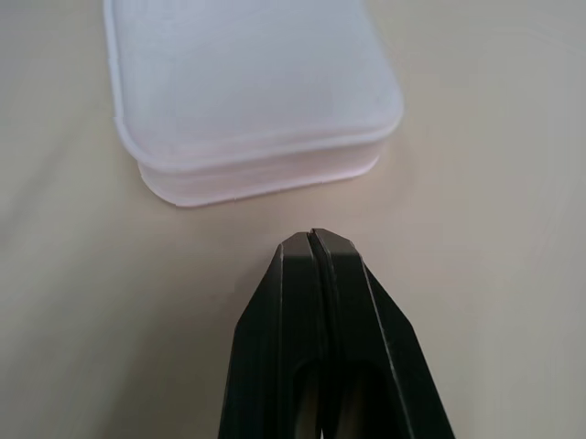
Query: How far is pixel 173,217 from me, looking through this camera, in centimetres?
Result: Roughly 11 centimeters from the viewpoint.
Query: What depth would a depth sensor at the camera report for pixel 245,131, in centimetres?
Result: Roughly 9 centimeters.
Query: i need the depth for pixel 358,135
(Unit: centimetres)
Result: 10 centimeters, roughly.
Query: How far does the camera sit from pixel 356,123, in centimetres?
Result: I'd say 10 centimeters.
